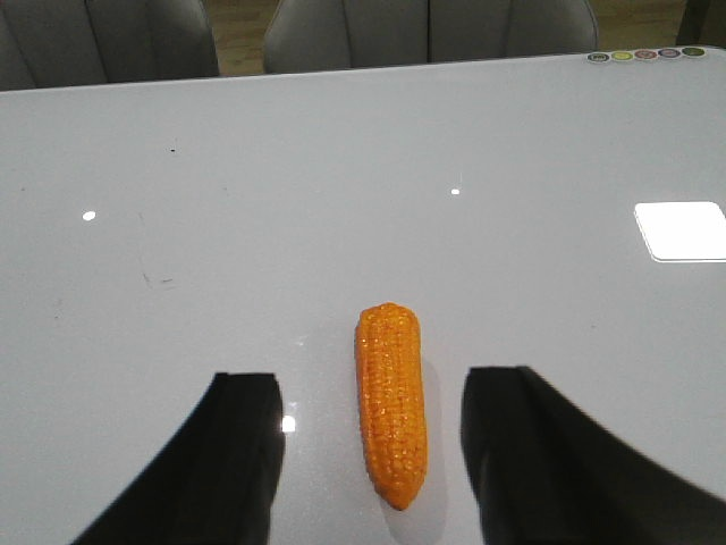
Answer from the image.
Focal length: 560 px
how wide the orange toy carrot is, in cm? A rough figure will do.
Just about 4 cm.
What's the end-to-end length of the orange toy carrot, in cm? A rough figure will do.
Looks like 13 cm.
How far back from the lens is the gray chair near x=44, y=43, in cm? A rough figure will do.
The camera is 104 cm from the gray chair near x=44, y=43.
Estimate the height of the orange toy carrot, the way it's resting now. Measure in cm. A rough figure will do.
I'd say 4 cm.
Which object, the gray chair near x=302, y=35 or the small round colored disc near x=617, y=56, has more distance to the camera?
It would be the gray chair.
